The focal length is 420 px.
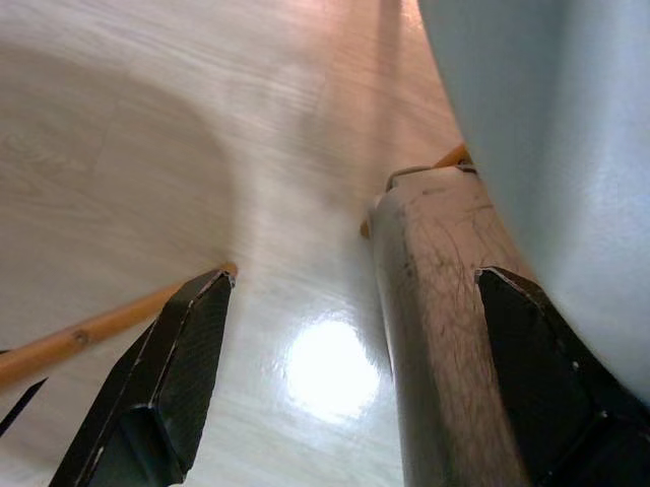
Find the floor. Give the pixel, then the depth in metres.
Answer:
(152, 131), 0.543 metres

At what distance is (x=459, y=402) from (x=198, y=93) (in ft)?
1.77

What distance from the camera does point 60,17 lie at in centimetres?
54.5

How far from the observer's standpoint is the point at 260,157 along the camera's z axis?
0.54 m

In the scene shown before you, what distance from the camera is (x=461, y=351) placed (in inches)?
4.13

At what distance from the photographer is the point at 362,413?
1.807 feet

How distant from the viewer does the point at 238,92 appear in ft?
1.77

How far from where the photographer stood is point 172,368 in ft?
0.23

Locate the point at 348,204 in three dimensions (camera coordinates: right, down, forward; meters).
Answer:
(0.026, -0.050, 0.539)

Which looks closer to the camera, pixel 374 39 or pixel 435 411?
pixel 435 411

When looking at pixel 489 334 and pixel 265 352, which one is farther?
pixel 265 352

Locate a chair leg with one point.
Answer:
(454,156)

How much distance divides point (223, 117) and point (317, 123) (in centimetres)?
12.2

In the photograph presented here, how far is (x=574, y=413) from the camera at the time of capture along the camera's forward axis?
66mm

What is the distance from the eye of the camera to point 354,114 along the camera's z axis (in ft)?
1.76

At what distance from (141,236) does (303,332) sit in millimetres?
248

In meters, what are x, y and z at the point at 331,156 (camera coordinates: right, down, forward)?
(0.004, -0.111, 0.538)

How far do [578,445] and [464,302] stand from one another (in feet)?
0.17
